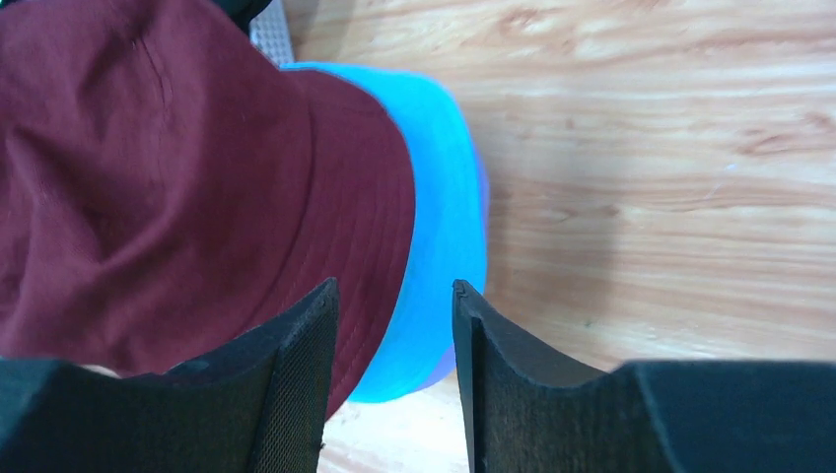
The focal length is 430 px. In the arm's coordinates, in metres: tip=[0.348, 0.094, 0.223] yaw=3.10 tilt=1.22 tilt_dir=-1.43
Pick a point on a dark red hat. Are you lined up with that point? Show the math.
Dark red hat: at (177, 187)
Going straight down, the gripper lands at: (524, 334)
Gap right in the picture ~ -0.062 m
Gap up in the picture ~ 0.032 m
Picture right, in the arm's axes = (cos(yaw), sin(yaw)) = (cos(3.10), sin(3.10)) = (-0.999, 0.042)
Picture up, in the arm's axes = (-sin(yaw), cos(yaw)) = (-0.042, -0.999)
Move = gap right * picture right + gap up * picture up = -0.062 * (-0.999, 0.042) + 0.032 * (-0.042, -0.999) = (0.061, -0.035) m
Goal = tip + move = (0.348, 0.094) + (0.061, -0.035) = (0.409, 0.059) m
Distance to move = sqrt(0.061**2 + (-0.035)**2) = 0.070 m
Lined up (within 0.02 m)? 0.070 >= 0.02, so no
